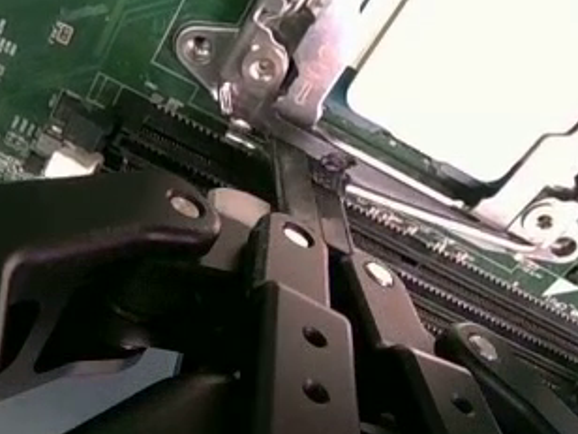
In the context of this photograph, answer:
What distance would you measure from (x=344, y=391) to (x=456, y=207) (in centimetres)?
8.9

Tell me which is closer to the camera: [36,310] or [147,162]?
[36,310]

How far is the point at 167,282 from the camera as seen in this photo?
0.346 feet

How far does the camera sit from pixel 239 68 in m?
0.147

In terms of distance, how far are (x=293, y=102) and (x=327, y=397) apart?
77mm

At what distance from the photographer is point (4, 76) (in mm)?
153

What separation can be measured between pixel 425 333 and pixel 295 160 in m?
0.049

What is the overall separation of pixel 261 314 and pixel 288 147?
6.7 centimetres

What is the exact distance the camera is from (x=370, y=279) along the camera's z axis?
4.94 inches

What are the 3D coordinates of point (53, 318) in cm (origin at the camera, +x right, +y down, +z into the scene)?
(-3.0, 1.3, 9.4)

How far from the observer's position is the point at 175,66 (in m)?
0.152

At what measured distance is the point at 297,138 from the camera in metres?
0.156

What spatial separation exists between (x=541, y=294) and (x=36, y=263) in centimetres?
13.4

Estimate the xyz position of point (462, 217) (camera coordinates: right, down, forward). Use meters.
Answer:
(0.039, 0.000, 0.169)

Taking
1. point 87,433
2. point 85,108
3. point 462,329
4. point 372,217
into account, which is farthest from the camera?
point 372,217

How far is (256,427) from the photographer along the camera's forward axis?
0.241 feet

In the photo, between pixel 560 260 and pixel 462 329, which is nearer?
pixel 462 329

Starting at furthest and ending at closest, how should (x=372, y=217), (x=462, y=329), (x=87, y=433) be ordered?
(x=372, y=217), (x=462, y=329), (x=87, y=433)

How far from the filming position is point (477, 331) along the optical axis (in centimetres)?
12.5

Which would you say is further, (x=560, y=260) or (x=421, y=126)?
(x=560, y=260)

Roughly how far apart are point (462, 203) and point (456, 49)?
37mm

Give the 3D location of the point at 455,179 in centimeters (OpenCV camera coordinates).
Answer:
(3.6, -0.8, 16.3)

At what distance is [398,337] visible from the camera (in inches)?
4.34
